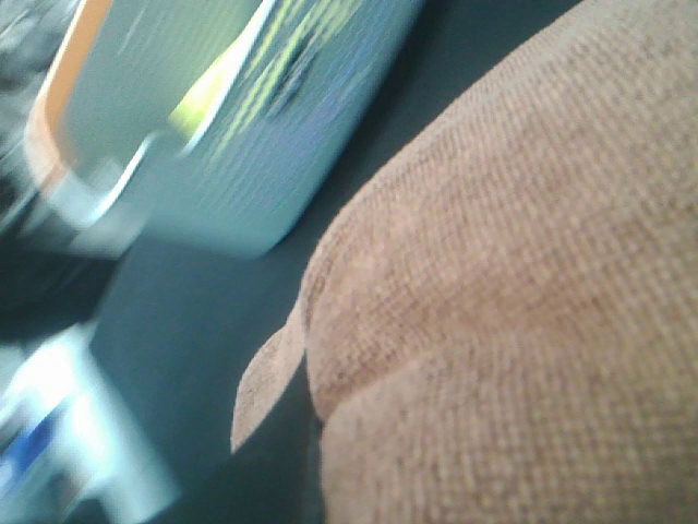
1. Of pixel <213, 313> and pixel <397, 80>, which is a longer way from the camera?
pixel <213, 313>
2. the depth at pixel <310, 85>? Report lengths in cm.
48.7
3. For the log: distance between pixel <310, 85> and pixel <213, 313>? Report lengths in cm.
28.4
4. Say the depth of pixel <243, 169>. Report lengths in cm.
49.9
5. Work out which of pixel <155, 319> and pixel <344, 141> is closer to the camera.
pixel <344, 141>
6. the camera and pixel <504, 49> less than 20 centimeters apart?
no
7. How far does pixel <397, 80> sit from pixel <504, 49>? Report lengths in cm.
10.6
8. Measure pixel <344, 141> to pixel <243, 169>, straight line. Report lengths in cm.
10.8
